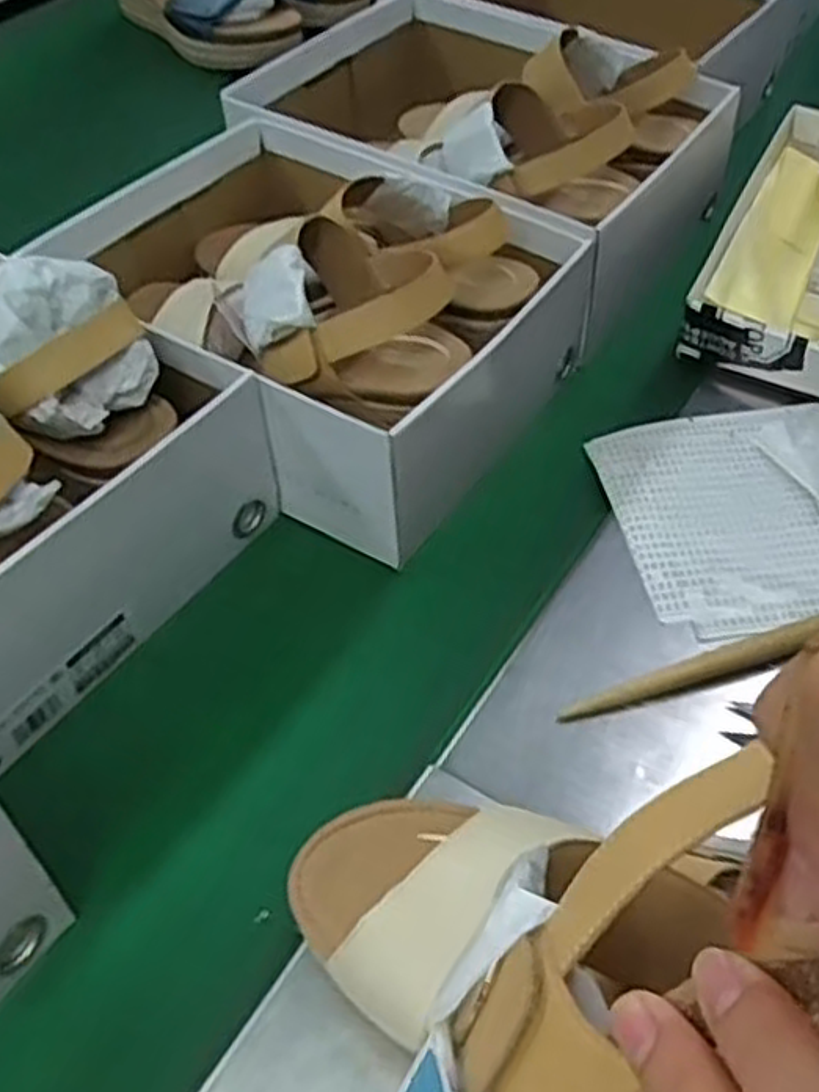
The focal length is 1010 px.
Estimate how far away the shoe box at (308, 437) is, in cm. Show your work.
Endpoints: (77, 214), (411, 559)
Physical size ≈ 29.9 cm
Size in pixels = √((411 − 77)² + (559 − 214)²) = 480 px
Depth = focal length × physical size / size in pixels = 1010 × 29.9 / 480 = 62.9 cm
